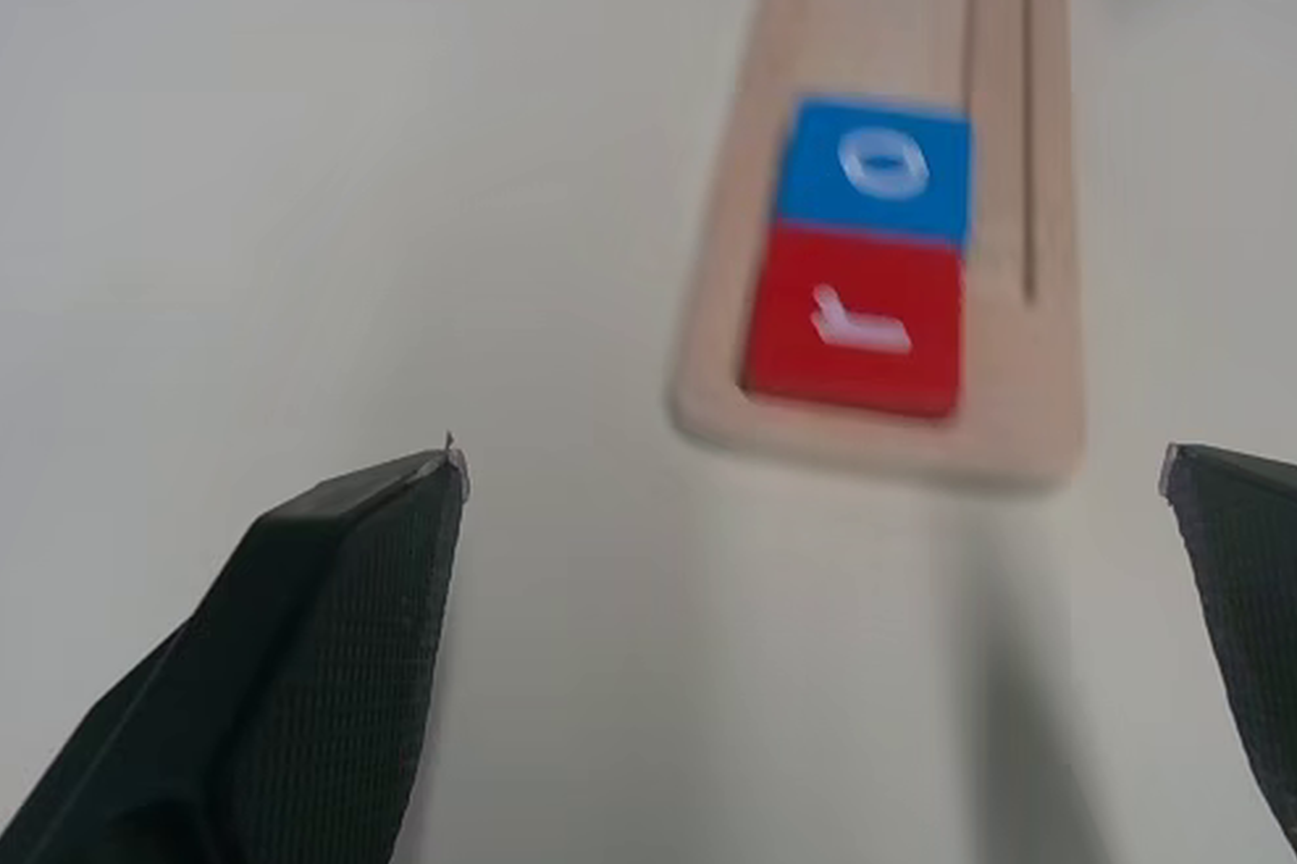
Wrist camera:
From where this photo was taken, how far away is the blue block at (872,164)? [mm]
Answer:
164 mm, roughly.
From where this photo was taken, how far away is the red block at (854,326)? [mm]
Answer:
147 mm, roughly.
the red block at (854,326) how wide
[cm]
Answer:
About 3.0 cm.
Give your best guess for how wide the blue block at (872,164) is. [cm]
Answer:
Around 2.9 cm, I'd say.
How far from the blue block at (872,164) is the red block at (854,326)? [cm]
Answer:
Approximately 3.2 cm.
